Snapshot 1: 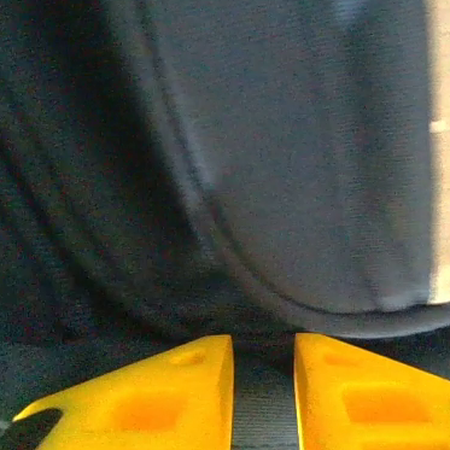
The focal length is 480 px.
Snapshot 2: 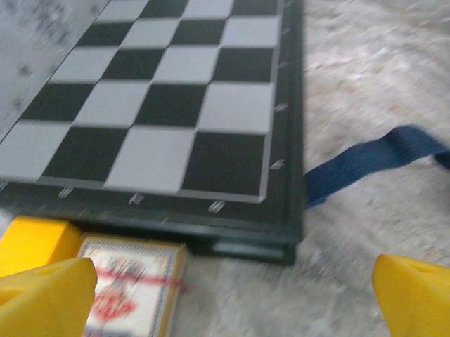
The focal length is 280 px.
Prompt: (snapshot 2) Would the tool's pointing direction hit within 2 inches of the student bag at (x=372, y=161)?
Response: no

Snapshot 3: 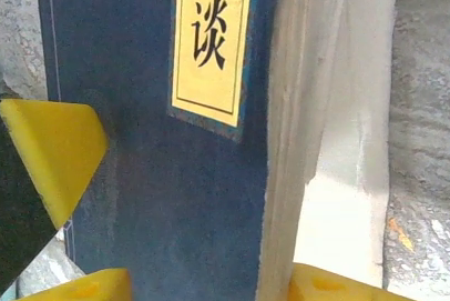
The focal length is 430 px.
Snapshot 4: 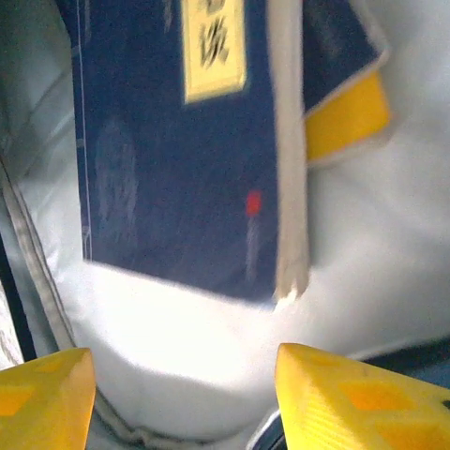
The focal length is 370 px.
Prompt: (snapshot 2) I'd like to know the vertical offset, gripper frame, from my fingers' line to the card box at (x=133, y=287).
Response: down by 1.5 inches

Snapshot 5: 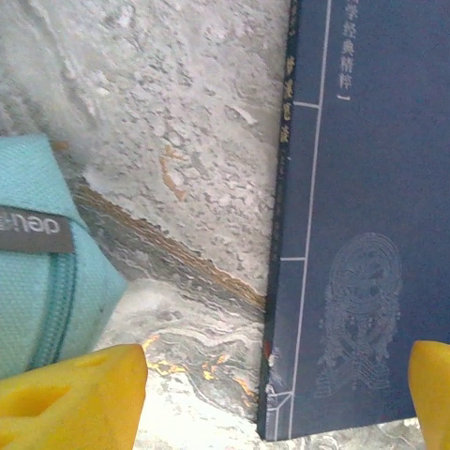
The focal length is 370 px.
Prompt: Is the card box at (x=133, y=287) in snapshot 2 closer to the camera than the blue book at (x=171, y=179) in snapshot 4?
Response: yes

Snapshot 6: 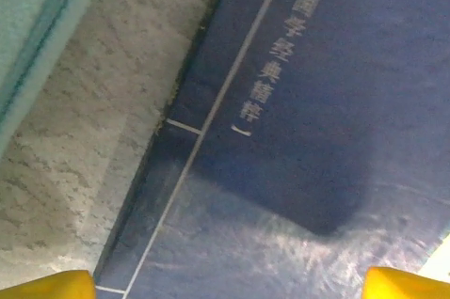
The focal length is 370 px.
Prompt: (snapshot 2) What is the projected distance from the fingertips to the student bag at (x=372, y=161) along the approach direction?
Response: 2.4 inches

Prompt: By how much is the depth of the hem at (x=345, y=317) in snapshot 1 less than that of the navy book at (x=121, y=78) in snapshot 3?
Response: 1.4 inches

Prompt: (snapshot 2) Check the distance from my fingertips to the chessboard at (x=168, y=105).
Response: 4.4 inches

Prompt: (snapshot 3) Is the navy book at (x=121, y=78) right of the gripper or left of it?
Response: left

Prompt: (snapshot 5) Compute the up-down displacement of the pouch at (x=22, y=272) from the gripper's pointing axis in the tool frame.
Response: up by 1.2 inches

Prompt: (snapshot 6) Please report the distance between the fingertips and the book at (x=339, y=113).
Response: 2.1 inches

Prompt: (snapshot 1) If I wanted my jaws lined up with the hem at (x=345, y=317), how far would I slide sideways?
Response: right by 0.7 inches

